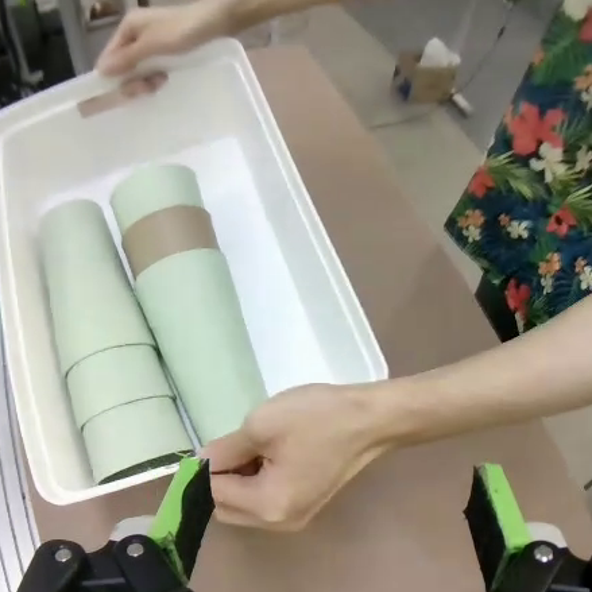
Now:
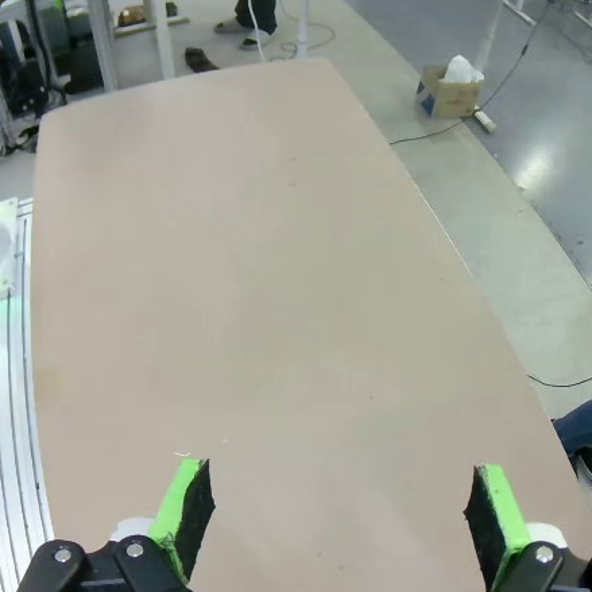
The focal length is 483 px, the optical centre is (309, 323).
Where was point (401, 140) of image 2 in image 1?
[377, 126]
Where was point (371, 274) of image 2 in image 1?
[353, 266]
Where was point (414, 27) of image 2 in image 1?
[389, 12]
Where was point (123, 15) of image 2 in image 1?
[94, 8]
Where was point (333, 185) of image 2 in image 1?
[311, 176]
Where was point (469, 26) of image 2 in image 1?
[445, 9]
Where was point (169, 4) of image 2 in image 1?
out of view
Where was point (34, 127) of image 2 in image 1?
hidden
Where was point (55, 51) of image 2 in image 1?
[27, 48]
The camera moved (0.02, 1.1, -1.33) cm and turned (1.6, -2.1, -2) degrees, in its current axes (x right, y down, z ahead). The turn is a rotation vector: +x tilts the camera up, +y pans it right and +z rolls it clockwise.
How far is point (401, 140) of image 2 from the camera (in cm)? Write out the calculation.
Match in image 1: (377, 126)
Lens distortion: too large to triangulate
Depth by eye ≈ 222.4 cm
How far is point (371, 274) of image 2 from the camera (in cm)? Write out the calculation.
Match in image 1: (353, 266)
Lens distortion: small
Corrected for the turn = (353, 266) rotated by (-1.6, 2.1, 2) degrees = (372, 281)
Parallax in y = 281 - 274 = 7 px, too small to triangulate
Depth by eye ≈ 64.7 cm
